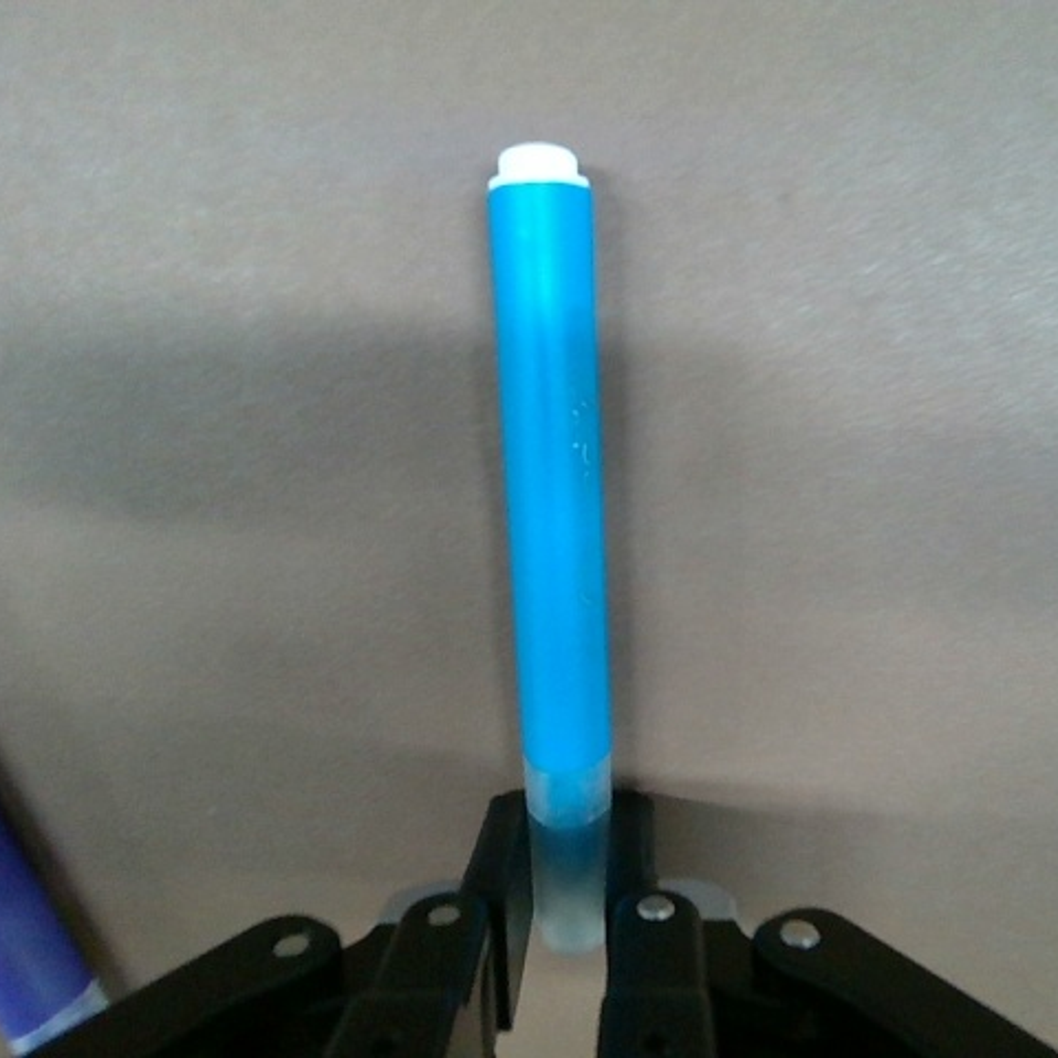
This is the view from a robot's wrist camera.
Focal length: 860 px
Q: I'd like the distance from the camera to the bright blue felt-tip marker. (in millimetres)
A: 130
Q: Estimate the bright blue felt-tip marker's real width, not how big it looks in the image. (in millimetres)
A: 15
Q: How long is the bright blue felt-tip marker in reality (millimetres)?
A: 134
